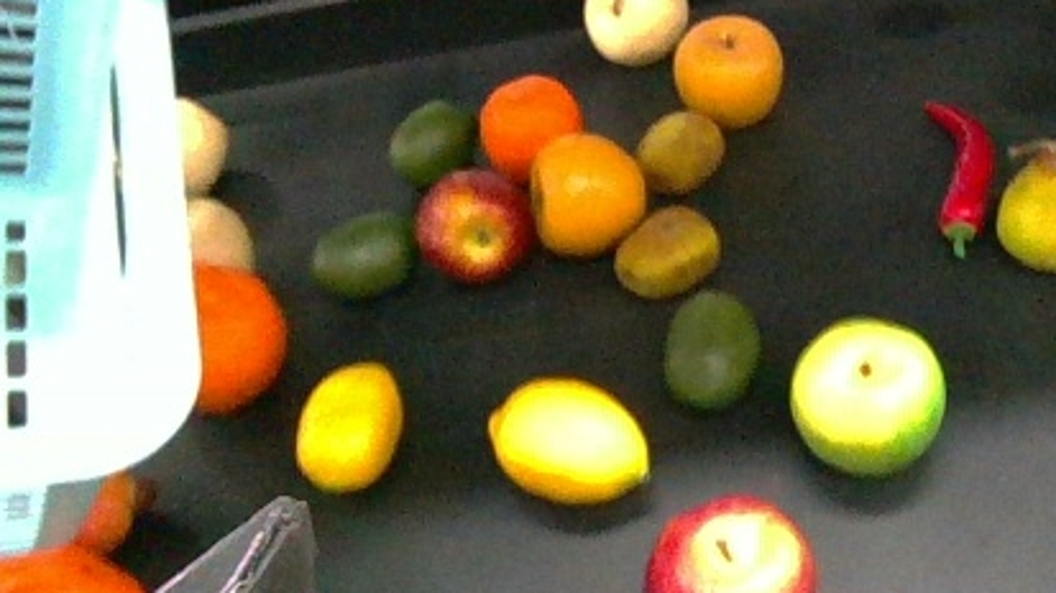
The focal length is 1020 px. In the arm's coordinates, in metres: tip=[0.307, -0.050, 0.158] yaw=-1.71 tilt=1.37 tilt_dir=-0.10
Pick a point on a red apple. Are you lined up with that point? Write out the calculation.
Red apple: at (732, 581)
Spot straight below the gripper: below the picture
Gap right in the picture ~ -0.016 m
Gap up in the picture ~ 0.210 m
Picture right, in the arm's axes = (cos(yaw), sin(yaw)) = (cos(-1.71), sin(-1.71)) = (-0.139, -0.990)
Picture up, in the arm's axes = (-sin(yaw), cos(yaw)) = (0.990, -0.139)
Move = gap right * picture right + gap up * picture up = -0.016 * (-0.139, -0.990) + 0.210 * (0.990, -0.139) = (0.210, -0.013) m
Goal = tip + move = (0.307, -0.050) + (0.210, -0.013) = (0.517, -0.063) m
Distance to move = sqrt(0.210**2 + (-0.013)**2) = 0.210 m
Lined up (within 0.02 m)? 0.210 >= 0.02, so no
